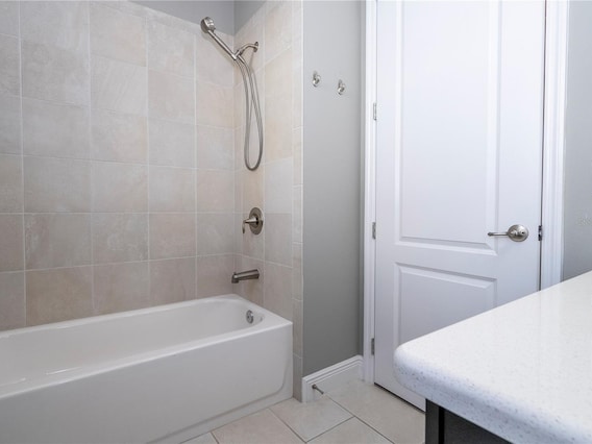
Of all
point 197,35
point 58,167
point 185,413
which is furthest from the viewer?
point 197,35

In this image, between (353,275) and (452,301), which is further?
(353,275)

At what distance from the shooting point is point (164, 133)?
1.86 metres

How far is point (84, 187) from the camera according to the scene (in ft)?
5.35

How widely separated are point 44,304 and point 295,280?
1.33 m

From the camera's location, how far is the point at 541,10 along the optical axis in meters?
1.16

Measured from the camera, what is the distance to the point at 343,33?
1.74 meters

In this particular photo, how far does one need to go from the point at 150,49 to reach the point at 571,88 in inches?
79.8

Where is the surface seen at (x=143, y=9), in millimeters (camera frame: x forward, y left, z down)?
(1770, 900, -1248)

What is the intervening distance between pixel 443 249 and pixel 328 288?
619 mm

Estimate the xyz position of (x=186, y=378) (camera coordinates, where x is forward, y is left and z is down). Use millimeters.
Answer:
(1303, 475, 675)

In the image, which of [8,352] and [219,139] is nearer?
[8,352]

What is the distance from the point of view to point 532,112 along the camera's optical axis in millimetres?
1194

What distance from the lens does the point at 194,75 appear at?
6.43ft

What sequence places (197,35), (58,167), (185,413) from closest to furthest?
1. (185,413)
2. (58,167)
3. (197,35)

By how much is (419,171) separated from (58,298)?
1990 millimetres

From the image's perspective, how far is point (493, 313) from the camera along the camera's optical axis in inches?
21.9

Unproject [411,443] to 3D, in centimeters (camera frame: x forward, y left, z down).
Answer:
(133, -49, 94)

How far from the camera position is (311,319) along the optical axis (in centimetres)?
167

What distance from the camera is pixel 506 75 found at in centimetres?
126

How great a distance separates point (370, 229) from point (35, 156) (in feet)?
5.93

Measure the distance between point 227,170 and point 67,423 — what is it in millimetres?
1558
